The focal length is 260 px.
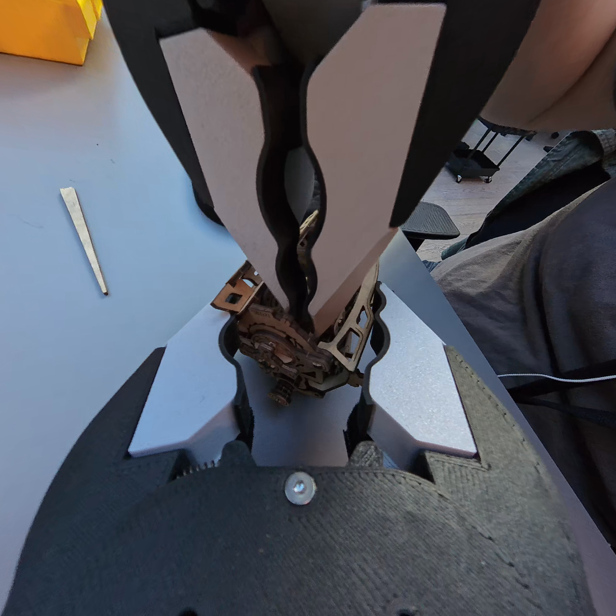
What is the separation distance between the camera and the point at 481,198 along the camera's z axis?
6.113 feet

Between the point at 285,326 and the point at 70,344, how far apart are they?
130mm

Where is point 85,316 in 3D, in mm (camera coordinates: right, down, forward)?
(-133, 5, 155)

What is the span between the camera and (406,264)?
0.25 metres

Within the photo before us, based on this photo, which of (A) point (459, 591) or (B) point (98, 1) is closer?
(A) point (459, 591)

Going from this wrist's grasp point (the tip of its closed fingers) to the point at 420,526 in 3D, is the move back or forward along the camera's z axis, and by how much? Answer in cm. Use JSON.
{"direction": "back", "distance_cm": 10.8}

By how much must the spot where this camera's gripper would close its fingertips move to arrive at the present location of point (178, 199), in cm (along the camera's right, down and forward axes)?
(-11.1, -7.9, 7.0)

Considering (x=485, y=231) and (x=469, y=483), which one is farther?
(x=485, y=231)

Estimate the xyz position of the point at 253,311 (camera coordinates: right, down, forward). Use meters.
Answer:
(-0.023, 0.001, 0.108)

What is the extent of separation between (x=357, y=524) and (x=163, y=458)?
44 millimetres

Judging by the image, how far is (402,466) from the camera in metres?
0.07

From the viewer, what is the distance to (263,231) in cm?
8.5

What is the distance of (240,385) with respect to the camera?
0.250 feet

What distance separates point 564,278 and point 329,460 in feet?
0.77

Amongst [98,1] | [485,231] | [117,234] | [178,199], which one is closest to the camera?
[117,234]

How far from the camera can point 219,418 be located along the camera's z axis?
0.07m

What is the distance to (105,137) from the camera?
24.0cm

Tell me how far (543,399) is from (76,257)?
36.3cm

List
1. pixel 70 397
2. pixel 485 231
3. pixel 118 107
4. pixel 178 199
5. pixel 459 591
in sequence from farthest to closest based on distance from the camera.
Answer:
pixel 485 231 > pixel 118 107 > pixel 178 199 > pixel 70 397 > pixel 459 591

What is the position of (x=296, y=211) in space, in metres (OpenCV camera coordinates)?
(-0.005, -0.041, 0.110)

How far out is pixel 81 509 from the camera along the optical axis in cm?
5.1

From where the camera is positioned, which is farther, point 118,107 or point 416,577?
point 118,107

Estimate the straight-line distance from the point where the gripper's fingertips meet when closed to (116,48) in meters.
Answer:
0.43

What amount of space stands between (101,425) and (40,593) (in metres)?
0.03

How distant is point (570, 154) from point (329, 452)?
570mm

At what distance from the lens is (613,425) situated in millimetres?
171

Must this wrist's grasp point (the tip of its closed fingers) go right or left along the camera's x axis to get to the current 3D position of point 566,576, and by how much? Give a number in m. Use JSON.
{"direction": "right", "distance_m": 0.043}
